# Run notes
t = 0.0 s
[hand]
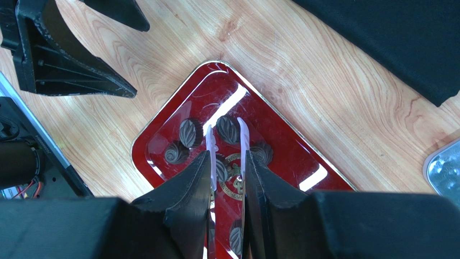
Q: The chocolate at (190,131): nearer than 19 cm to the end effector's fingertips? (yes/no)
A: Yes
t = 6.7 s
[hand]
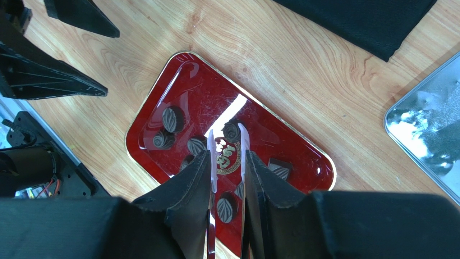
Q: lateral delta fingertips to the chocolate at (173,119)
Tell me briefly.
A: Roughly 6.8 cm left for the chocolate at (173,119).
